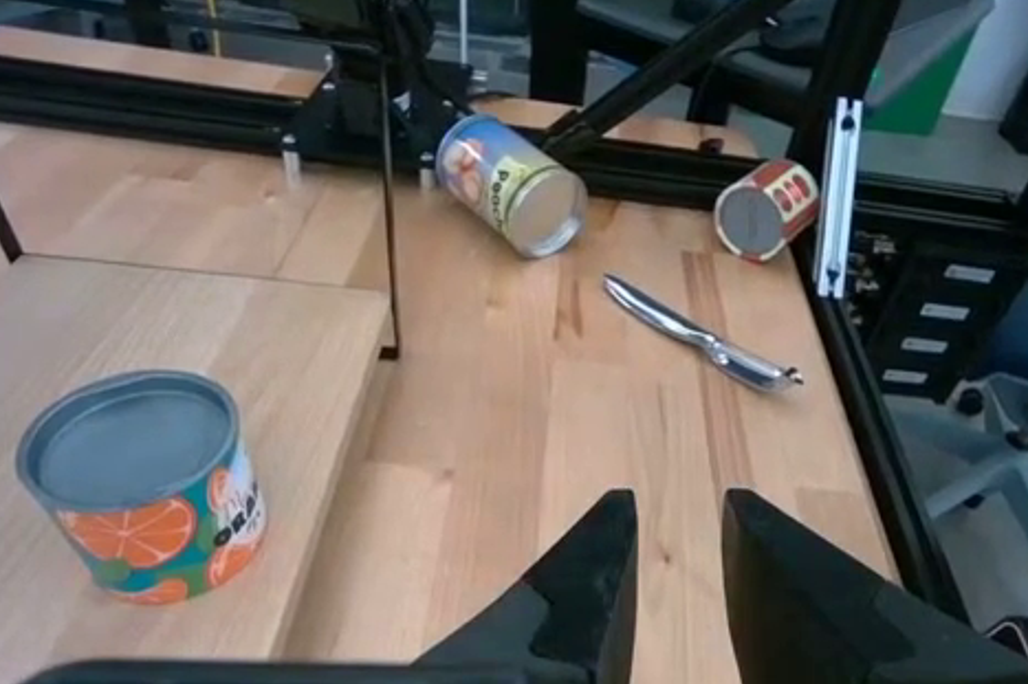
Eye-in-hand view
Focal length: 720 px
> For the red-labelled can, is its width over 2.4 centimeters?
yes
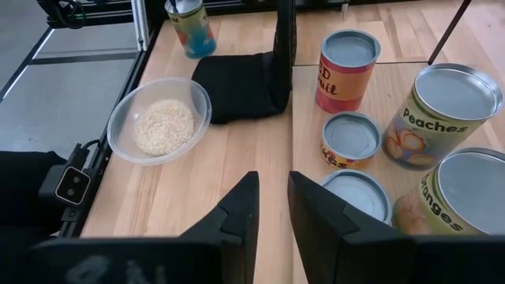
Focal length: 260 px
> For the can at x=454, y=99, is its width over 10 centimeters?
no
